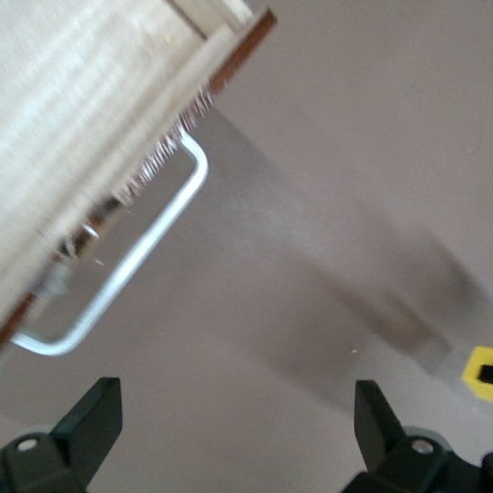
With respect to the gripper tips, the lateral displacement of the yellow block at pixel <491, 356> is 27.5 cm to the right.
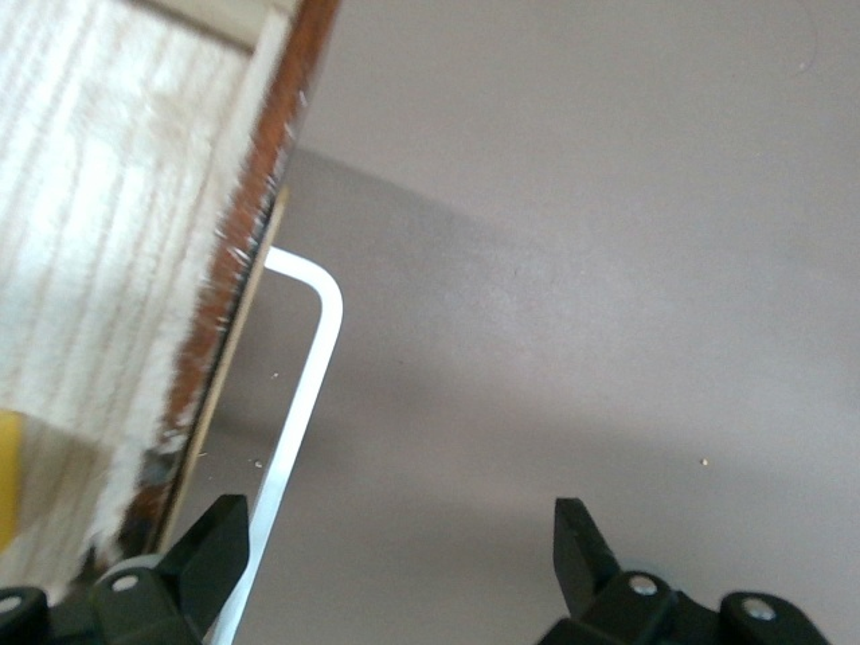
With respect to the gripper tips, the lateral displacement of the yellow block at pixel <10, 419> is 14.0 cm to the left.
